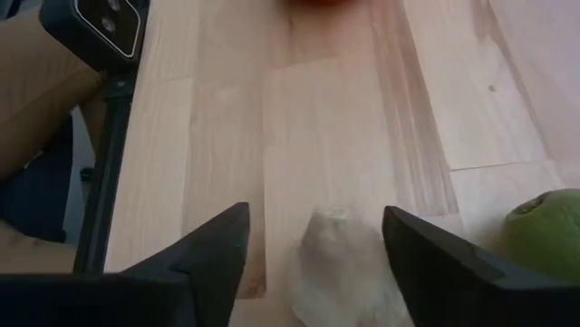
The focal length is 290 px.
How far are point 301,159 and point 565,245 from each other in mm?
111

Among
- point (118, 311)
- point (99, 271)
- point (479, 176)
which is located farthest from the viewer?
point (99, 271)

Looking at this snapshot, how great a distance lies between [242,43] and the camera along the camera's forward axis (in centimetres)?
19.9

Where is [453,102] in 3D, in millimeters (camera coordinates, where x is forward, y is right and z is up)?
(156, 86, 34)

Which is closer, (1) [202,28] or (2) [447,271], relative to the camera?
(2) [447,271]

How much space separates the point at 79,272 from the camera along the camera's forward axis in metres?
0.165

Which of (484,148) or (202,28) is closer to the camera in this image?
(484,148)

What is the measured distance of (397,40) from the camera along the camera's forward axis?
17.6cm

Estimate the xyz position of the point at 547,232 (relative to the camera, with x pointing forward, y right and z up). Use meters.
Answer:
(0.097, 0.085, -0.022)

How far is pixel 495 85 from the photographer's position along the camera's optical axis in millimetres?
155

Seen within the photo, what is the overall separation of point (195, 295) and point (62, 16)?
186 mm

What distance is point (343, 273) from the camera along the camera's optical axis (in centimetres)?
13.6

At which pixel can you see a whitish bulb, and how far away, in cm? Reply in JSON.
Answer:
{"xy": [340, 263], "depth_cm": 13.8}

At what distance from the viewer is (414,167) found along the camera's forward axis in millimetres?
148

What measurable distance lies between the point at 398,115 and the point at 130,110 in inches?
6.78

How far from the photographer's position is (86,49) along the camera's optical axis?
0.178 m

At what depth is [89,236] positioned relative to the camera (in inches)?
6.75

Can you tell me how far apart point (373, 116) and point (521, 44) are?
91 mm
